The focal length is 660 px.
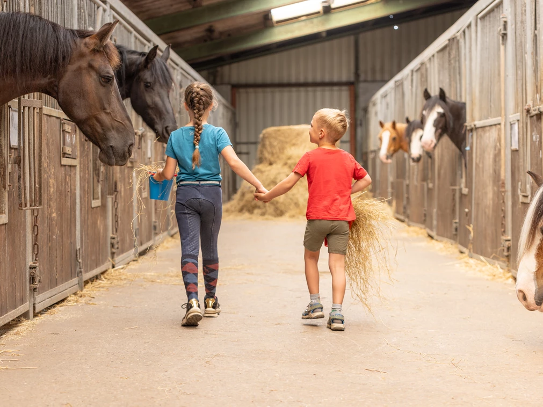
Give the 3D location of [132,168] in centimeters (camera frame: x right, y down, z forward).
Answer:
(-143, -36, 680)

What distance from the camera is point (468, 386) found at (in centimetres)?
262

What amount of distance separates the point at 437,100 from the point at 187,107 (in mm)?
4359

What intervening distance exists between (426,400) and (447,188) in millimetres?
6078

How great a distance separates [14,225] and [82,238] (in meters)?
1.34

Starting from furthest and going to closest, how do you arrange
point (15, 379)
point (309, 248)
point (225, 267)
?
point (225, 267)
point (309, 248)
point (15, 379)

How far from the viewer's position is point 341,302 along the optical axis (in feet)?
12.2

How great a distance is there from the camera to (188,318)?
366 cm

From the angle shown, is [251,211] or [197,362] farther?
[251,211]

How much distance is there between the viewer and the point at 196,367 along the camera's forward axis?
287 centimetres

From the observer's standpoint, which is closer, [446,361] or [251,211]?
[446,361]

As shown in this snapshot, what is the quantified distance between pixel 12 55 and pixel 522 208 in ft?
13.1

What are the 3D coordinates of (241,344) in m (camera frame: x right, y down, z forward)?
(-0.15, 0.71, 3.33)

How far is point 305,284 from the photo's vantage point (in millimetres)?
5364

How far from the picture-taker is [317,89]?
815 inches

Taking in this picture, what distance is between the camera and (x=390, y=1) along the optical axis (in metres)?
15.7

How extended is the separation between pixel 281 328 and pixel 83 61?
1.81 m

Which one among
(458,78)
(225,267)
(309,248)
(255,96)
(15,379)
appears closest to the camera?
(15,379)

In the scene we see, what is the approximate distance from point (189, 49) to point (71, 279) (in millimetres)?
12074

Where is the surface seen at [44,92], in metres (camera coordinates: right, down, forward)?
(-1.21, -0.59, 3.51)

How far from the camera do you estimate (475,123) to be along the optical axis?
679 centimetres

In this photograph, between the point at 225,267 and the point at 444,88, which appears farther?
the point at 444,88

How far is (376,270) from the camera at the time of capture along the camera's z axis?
601 centimetres
